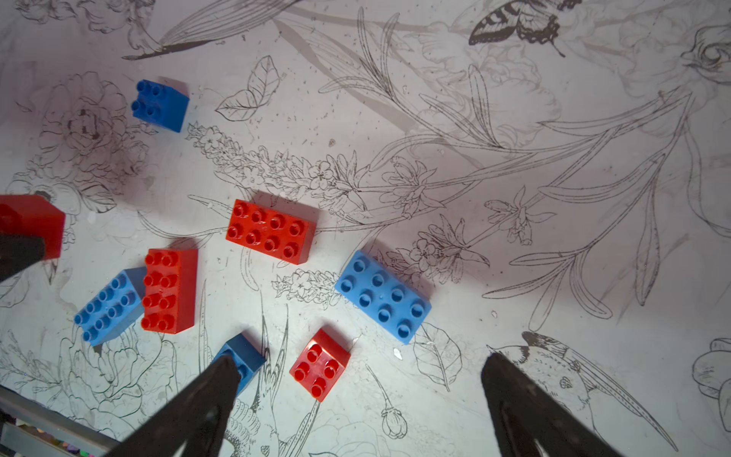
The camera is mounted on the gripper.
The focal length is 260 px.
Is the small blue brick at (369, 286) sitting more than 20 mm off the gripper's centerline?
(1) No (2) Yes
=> (2) Yes
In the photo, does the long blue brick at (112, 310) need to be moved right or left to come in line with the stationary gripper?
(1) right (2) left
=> (1) right
